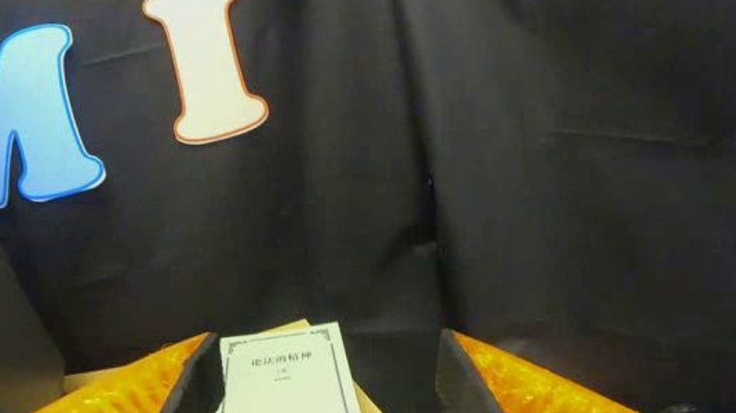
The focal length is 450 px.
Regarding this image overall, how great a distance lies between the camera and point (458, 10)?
632 mm

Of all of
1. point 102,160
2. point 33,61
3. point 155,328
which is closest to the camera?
point 33,61

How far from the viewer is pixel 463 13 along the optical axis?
0.63 metres

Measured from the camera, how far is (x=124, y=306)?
0.68 metres

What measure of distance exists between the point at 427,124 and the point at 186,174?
1.379 feet

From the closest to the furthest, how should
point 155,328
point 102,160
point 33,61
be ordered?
point 33,61 → point 102,160 → point 155,328

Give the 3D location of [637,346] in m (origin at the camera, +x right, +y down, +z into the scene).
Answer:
(0.443, 0.271, 0.595)

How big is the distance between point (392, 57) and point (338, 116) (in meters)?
0.16

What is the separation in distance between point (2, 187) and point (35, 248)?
12.6cm

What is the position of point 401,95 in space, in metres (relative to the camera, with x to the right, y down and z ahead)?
(0.062, -0.220, 0.753)

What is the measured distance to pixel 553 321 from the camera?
69.9 centimetres

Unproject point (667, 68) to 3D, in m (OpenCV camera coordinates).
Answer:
(0.397, -0.187, 0.451)

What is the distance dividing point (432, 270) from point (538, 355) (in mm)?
288

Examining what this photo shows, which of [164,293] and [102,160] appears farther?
[164,293]

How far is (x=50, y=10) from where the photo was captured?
1.608ft

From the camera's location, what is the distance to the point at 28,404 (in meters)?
0.32

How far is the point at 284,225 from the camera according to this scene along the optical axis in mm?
844

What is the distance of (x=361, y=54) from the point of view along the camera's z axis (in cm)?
75.0

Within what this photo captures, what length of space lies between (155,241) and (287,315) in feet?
1.13

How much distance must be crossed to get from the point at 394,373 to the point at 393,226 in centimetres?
42.1

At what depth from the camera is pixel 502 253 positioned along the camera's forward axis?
0.73 metres

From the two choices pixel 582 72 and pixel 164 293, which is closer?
pixel 582 72
